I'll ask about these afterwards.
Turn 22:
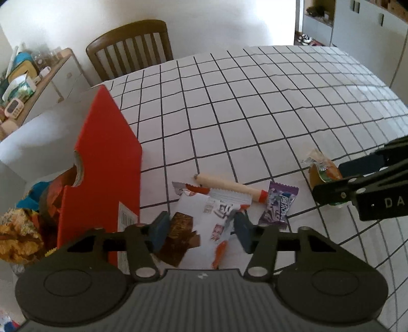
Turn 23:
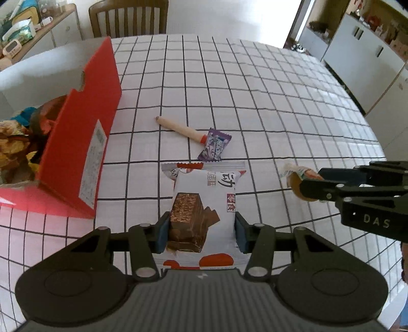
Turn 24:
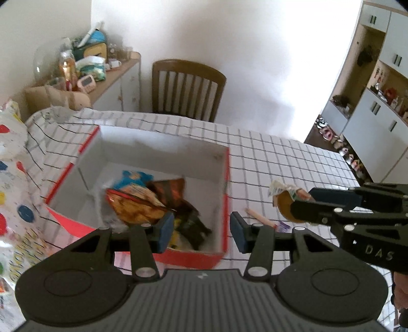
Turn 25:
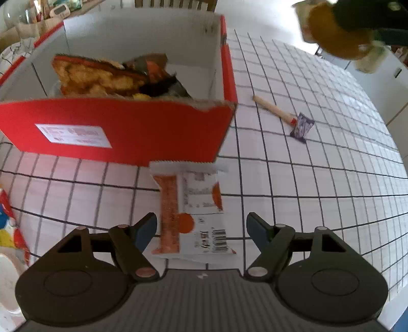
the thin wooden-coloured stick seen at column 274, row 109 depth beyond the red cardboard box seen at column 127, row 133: 124 millimeters
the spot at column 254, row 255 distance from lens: 174 millimeters
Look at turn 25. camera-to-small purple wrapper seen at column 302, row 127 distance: 250 millimeters
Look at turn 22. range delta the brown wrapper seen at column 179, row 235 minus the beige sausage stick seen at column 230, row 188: -40 millimeters
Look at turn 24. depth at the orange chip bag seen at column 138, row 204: 269 millimeters
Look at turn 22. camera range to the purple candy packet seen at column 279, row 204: 162 millimeters
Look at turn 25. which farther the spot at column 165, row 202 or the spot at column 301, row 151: the spot at column 301, row 151
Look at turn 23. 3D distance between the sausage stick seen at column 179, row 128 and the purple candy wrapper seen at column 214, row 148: 55 millimeters
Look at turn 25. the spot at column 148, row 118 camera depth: 124 millimeters
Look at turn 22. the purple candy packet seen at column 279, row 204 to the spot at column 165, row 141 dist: 158 millimeters
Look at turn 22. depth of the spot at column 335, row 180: 131 millimeters
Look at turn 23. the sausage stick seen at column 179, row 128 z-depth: 242 millimeters
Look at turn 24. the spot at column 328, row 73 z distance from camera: 941 millimeters
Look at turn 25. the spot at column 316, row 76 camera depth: 372 millimeters
